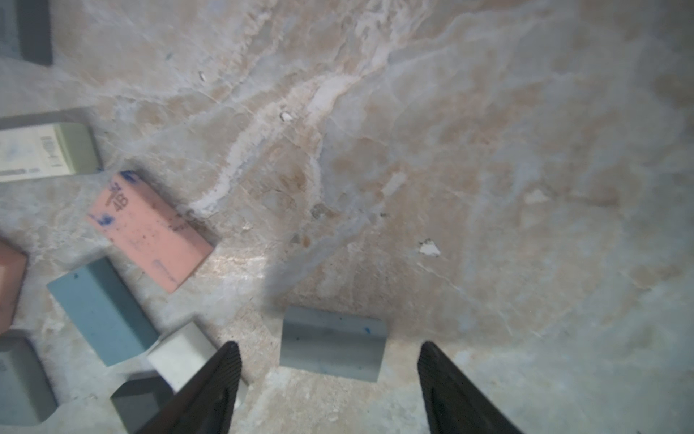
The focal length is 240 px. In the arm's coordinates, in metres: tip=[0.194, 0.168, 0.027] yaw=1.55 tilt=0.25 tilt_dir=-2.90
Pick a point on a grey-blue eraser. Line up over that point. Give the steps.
Grey-blue eraser: at (331, 344)
Where the gripper would land: (334, 340)
Gap right in the picture ≈ 0.000 m
Gap up in the picture ≈ -0.002 m
Picture right, in the arm's axes = (cos(yaw), sin(yaw)) = (cos(1.55), sin(1.55)) = (0.021, 1.000)
Picture up, in the arm's axes = (-sin(yaw), cos(yaw)) = (-1.000, 0.021)
Move = gap right × picture right + gap up × picture up = 0.000 × (0.021, 1.000) + (-0.002) × (-1.000, 0.021) = (0.002, 0.000) m
New position = tip + move = (0.194, 0.168) + (0.002, 0.000) = (0.196, 0.168) m
Distance to move = √(0.002² + 0.000²) = 0.002 m
Already lined up (within 0.02 m)? 0.002 < 0.02, so yes
